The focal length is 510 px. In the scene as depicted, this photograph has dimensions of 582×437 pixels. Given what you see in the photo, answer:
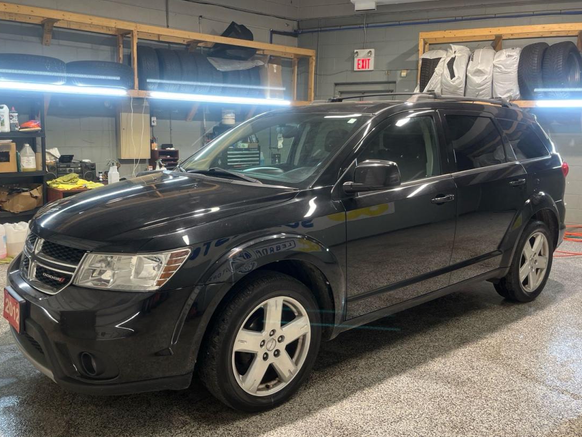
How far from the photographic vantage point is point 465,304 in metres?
3.84

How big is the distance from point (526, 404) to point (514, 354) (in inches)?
22.7

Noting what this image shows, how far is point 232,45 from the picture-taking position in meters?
6.93

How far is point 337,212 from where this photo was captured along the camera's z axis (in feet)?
7.93

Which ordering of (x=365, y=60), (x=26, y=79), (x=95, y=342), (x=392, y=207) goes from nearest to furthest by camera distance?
(x=95, y=342), (x=392, y=207), (x=26, y=79), (x=365, y=60)

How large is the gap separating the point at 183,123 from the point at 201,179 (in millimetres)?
4896

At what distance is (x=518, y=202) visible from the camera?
11.3ft

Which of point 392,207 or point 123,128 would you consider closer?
point 392,207

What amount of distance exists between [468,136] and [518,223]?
73cm

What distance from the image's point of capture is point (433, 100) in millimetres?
3084

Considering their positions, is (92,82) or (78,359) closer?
(78,359)

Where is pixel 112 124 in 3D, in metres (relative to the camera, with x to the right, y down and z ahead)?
(-2.29, -1.20, 6.50)

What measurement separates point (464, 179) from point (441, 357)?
1036 millimetres

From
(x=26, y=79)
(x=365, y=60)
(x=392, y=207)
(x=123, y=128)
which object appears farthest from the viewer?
(x=365, y=60)

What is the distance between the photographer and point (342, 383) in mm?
2588

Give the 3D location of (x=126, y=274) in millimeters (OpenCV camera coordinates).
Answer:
(-623, 212, 1929)

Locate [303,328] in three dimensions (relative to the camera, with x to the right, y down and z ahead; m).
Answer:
(0.06, 0.50, 2.35)

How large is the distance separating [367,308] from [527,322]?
1.50 meters

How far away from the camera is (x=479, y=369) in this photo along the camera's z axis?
2.80 m

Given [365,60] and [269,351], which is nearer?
[269,351]

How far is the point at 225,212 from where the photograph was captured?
2151 millimetres

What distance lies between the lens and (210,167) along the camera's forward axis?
2.94 metres

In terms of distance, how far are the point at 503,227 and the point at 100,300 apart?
2.56 meters
